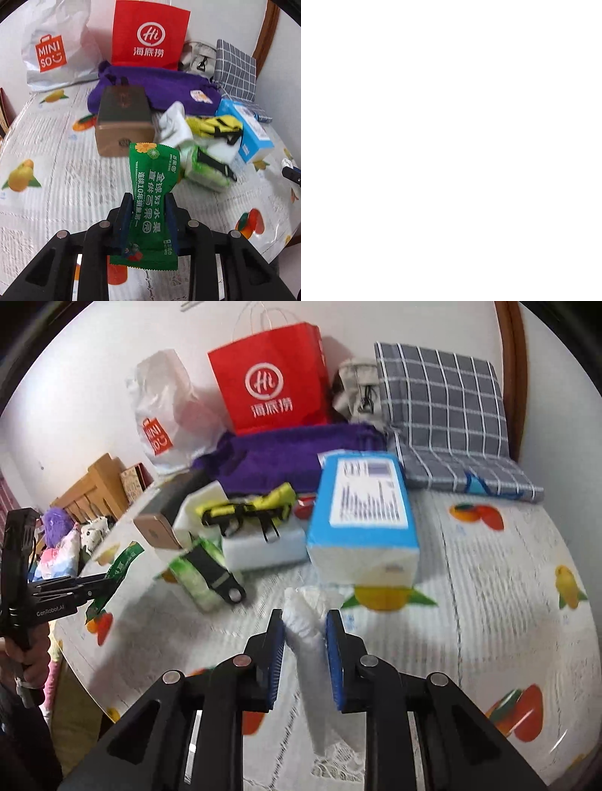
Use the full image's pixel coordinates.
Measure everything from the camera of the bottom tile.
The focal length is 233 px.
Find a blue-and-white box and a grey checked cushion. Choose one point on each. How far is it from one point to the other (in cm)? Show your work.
Blue-and-white box: at (363, 516), depth ~ 18.3 cm
Grey checked cushion: at (444, 410), depth ~ 29.8 cm
Difference in the image plane ~ 30.4 cm
Depth difference = 29.8 - 18.3 = 11.5 cm
Straight-line distance = sqrt(difference in the image plane**2 + depth difference**2) = sqrt(30.4**2 + 11.5**2) = 32.5 cm
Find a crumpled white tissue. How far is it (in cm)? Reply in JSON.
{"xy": [307, 614], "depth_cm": 11.6}
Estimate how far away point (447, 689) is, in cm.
5.5
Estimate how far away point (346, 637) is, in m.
0.091
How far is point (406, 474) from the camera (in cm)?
27.4
